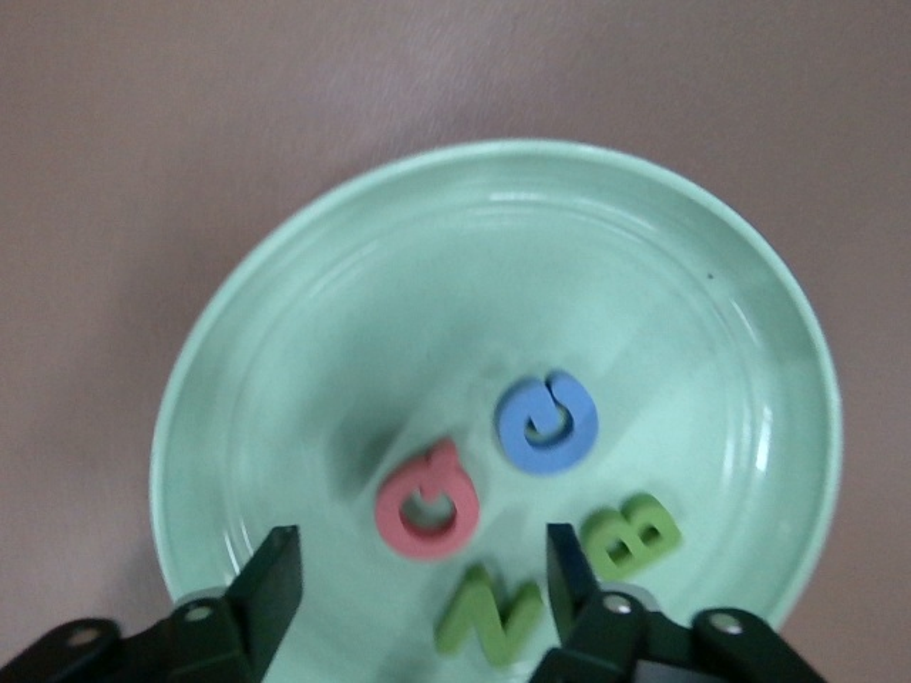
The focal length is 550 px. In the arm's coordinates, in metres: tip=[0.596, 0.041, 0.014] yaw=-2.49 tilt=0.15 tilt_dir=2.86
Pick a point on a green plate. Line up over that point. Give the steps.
Green plate: at (460, 271)
Going straight down, the gripper lands at: (420, 515)
Error right in the image ≈ 0.014 m
Error up in the image ≈ 0.079 m
Image right, in the arm's axes = (cos(yaw), sin(yaw)) = (cos(-2.49), sin(-2.49)) = (-0.795, -0.606)
Image up, in the arm's axes = (-sin(yaw), cos(yaw)) = (0.606, -0.795)
Move = error right × image right + error up × image up = 0.014 × (-0.795, -0.606) + 0.079 × (0.606, -0.795) = (0.037, -0.071) m
Target = tip + move = (0.596, 0.041) + (0.037, -0.071) = (0.633, -0.030) m
Distance to move = √(0.037² + (-0.071)²) = 0.080 m
Lined up before the move (within 0.02 m)? 0.080 ≥ 0.02, so no
